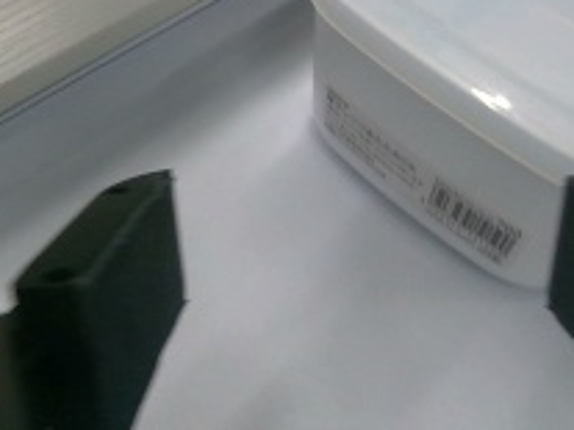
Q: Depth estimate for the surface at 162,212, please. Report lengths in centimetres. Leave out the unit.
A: 10.1
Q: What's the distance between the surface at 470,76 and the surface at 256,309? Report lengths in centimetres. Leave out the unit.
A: 8.4
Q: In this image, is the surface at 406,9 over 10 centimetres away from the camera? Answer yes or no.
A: yes
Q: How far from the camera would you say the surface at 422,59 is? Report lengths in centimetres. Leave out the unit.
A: 13.3
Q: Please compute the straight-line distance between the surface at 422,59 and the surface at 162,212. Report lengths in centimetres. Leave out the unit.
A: 6.9
